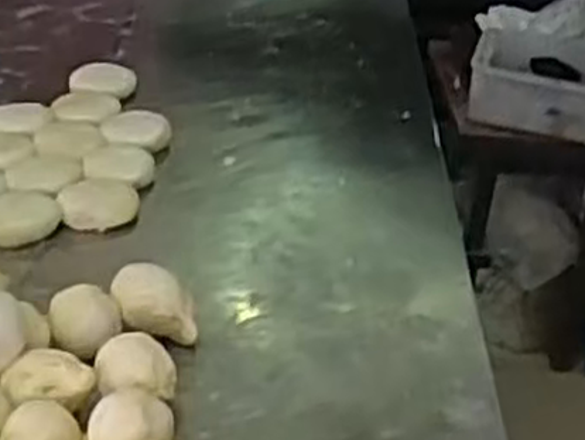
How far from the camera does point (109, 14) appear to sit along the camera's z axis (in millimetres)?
1046

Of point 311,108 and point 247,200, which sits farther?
point 311,108

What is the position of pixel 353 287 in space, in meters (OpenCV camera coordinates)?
(0.038, 0.043, 0.665)

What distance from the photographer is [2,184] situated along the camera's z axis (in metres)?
0.732

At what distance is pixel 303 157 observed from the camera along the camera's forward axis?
0.804m

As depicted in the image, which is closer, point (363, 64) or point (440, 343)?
point (440, 343)

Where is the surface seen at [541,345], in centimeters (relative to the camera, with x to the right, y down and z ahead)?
(40.7, 20.7, 175.5)

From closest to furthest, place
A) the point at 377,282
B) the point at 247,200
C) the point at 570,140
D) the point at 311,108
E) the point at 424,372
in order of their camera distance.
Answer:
the point at 424,372 < the point at 377,282 < the point at 247,200 < the point at 311,108 < the point at 570,140

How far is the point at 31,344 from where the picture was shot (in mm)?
562

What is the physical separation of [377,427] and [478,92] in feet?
3.705

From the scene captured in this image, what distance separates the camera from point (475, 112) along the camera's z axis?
1.610 metres

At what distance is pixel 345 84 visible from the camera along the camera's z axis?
35.97 inches

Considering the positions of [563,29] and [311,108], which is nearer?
[311,108]

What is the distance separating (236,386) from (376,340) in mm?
95

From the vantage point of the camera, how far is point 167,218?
724 mm

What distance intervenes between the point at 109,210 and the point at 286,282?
14.3 cm

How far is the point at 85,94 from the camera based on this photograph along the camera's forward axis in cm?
85.9

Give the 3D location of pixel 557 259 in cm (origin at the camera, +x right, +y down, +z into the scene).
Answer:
(42.4, 6.4, 172.4)

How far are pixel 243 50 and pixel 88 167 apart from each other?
0.276 metres

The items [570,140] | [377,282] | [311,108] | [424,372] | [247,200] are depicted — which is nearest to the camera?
[424,372]

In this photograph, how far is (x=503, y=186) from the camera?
5.436 ft

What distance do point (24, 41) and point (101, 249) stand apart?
365mm

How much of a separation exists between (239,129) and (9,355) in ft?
1.163
